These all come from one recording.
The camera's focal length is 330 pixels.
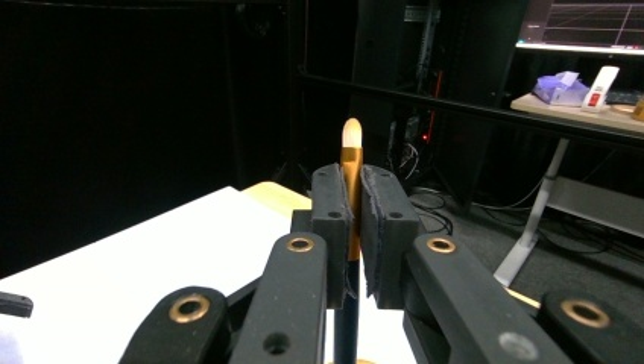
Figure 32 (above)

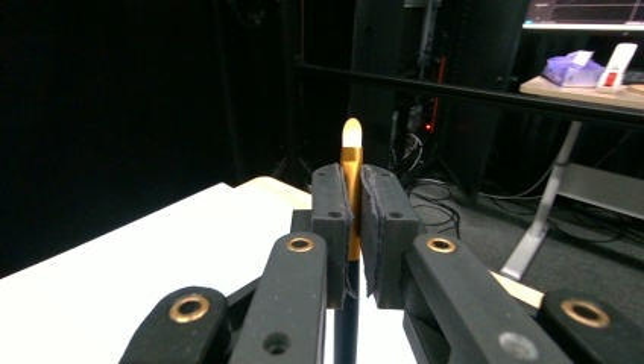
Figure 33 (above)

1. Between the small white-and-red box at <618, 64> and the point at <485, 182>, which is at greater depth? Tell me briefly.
The point at <485, 182> is the farther one.
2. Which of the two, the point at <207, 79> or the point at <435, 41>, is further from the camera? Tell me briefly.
The point at <435, 41> sits farther back.
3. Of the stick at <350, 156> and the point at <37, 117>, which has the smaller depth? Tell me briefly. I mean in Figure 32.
It's the stick at <350, 156>.
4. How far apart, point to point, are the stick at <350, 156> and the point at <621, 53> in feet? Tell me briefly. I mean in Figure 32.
Approximately 5.1 feet.
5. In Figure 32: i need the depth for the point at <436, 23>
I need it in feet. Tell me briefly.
Depth: 5.7 feet.
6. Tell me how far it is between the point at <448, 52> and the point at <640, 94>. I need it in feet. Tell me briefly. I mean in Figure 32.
My estimate is 2.8 feet.
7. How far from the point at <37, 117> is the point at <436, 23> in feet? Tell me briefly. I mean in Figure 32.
Estimated: 5.7 feet.
